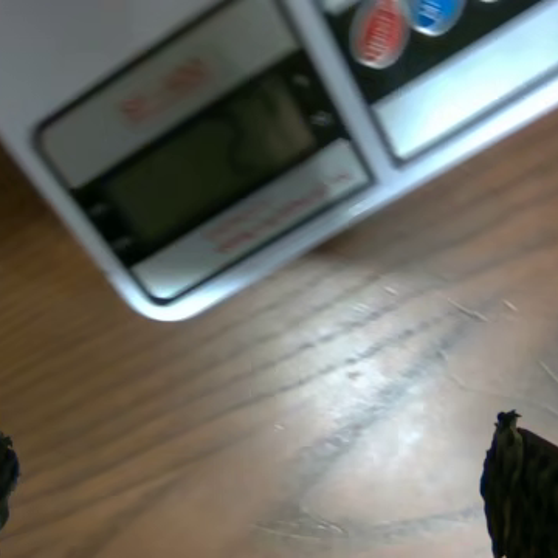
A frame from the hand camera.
how wide is the display seen at <247, 138>, more than 5 centimetres? no
distance the scale seen at <213, 124> and the display seen at <247, 138>
(Unit: cm) Reply in plain English. The straight-line distance between the scale seen at <213, 124> and the display seen at <247, 138> is 1 centimetre.
The length of the display seen at <247, 138> is what in cm? Reply in plain English. Measured along its longest side, the display seen at <247, 138> is about 5 centimetres.
